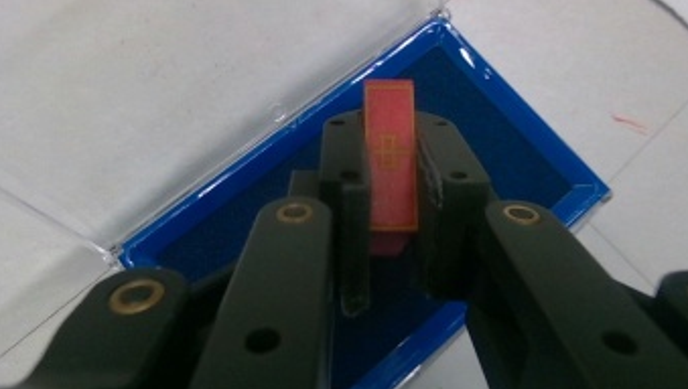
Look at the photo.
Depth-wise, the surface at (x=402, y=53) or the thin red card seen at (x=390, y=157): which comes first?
the thin red card seen at (x=390, y=157)
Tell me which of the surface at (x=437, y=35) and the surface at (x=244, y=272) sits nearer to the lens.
the surface at (x=244, y=272)
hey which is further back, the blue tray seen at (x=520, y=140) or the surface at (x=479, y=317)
the blue tray seen at (x=520, y=140)
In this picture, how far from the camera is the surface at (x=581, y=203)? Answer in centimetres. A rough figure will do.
around 14 cm
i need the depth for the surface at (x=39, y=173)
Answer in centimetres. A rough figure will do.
around 15 cm
